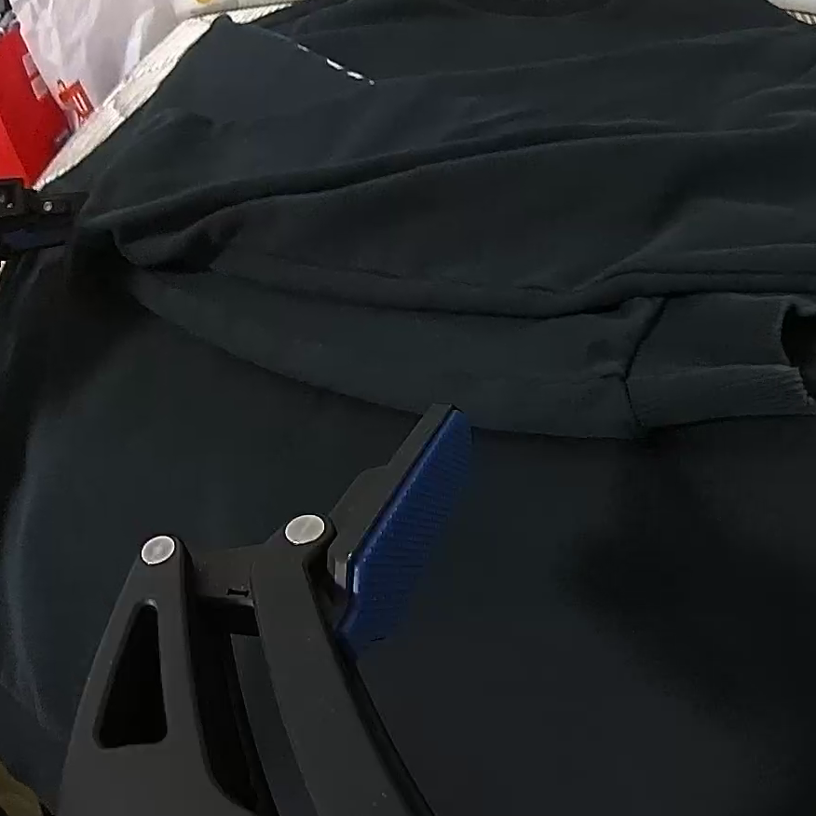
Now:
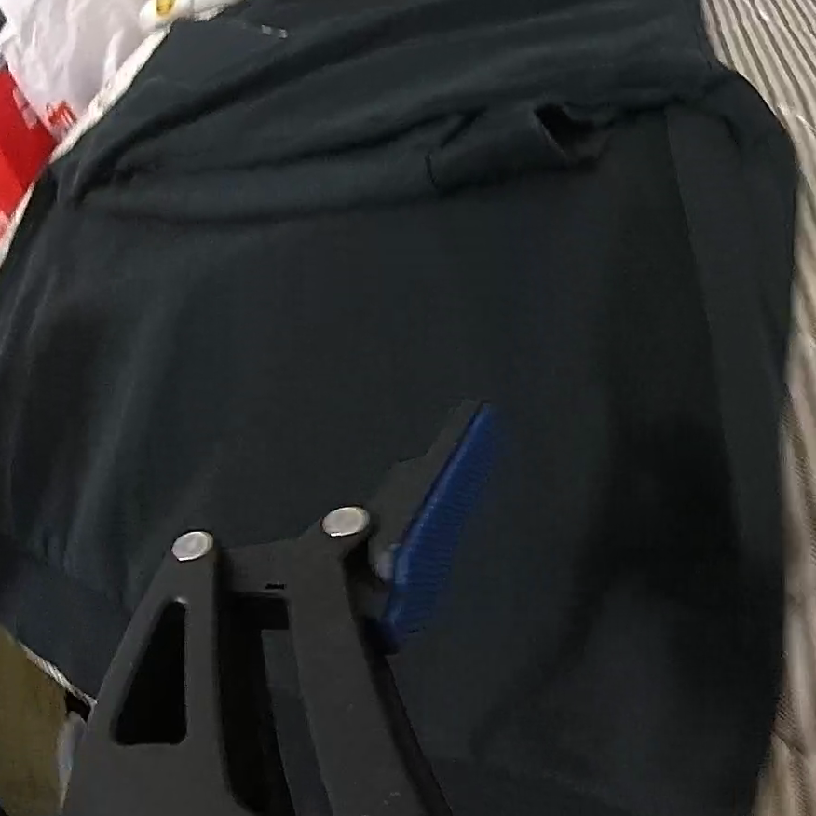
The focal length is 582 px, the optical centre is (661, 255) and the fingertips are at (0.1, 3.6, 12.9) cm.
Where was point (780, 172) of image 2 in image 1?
out of view
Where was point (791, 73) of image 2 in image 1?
out of view
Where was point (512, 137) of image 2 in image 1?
[734, 361]
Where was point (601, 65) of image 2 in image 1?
out of view
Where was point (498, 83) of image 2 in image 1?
[702, 258]
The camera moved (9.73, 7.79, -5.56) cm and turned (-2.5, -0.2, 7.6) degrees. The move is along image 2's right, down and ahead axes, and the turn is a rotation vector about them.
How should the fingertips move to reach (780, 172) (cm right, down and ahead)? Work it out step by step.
Same point in image 1: out of view, so can't triangulate
Depth: about 25.1 cm
Right of the camera = (x - centre x) * depth / focal length = (780 - 661) * 25.1 / 582 = 5.1 cm
Down from the camera = (y - centre y) * depth / focal length = (172 - 255) * 25.1 / 582 = -3.6 cm
Offset = (right, down, depth) - fingertips = (5.1, -3.6, 25.1) - (0.1, 3.6, 12.9) = (5.0, -7.2, 12.2) cm
Between the fingers? no
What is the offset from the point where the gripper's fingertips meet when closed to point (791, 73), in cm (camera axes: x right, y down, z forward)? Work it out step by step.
Same point in image 1: out of view, so can't triangulate
Depth: about 33.8 cm
Right of the camera: about 8.0 cm
Down from the camera: about -11.2 cm
Offset = (right, down, depth) - fingertips = (8.0, -11.2, 33.8) - (0.1, 3.6, 12.9) = (7.9, -14.8, 20.9) cm
Between the fingers? no
